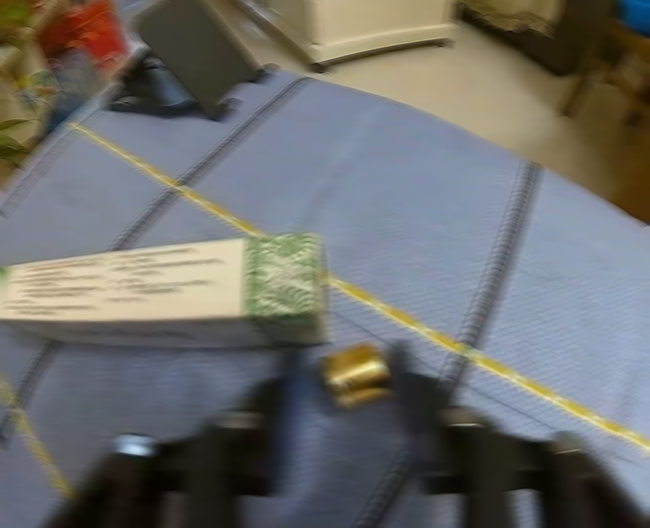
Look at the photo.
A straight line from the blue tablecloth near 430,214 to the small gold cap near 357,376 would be 8.7 centimeters long.
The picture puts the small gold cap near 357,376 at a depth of 11.3 centimeters.
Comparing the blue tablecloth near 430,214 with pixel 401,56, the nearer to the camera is the blue tablecloth near 430,214.
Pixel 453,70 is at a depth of 102.4 centimeters.
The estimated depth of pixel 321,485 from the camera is 10.7 centimeters.
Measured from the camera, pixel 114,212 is 18.0 centimeters away.
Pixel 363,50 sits 102.9 centimeters from the camera.
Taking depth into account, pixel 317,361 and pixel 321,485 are 4.8 centimeters apart.
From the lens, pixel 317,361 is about 13.1 centimeters away.
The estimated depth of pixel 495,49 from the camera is 111.5 centimeters.
